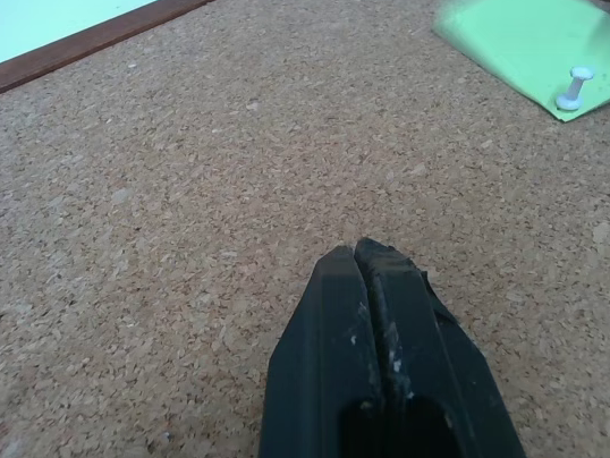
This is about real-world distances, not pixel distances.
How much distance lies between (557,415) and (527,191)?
0.062 metres

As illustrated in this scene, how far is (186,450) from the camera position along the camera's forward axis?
8.6 centimetres

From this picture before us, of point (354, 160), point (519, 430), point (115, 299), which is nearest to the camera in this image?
point (519, 430)

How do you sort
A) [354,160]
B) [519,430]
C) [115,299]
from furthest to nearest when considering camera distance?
[354,160] > [115,299] > [519,430]

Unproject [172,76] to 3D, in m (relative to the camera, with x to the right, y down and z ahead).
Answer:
(-0.050, -0.058, 0.168)

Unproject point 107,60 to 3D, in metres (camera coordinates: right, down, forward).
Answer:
(-0.079, -0.068, 0.178)

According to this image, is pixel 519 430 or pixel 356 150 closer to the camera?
pixel 519 430

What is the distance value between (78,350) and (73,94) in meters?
0.106

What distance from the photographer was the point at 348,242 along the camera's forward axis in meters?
0.114

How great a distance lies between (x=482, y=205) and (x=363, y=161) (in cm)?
3.7

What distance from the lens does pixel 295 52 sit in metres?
0.174

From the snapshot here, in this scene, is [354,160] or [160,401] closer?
[160,401]

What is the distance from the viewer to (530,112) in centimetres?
14.4

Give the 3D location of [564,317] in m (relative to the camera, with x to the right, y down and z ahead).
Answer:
(0.058, 0.020, 0.097)

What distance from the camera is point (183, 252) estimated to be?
4.55 inches

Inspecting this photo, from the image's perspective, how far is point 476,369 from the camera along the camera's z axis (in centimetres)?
6.5

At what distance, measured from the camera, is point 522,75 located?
0.517ft

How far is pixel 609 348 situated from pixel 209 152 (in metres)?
0.117

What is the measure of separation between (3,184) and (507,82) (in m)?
0.170

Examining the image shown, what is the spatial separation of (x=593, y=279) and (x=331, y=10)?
6.09 inches

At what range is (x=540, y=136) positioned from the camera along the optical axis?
0.136 meters

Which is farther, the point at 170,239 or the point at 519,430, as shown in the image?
the point at 170,239

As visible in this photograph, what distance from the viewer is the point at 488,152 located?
13.3 cm
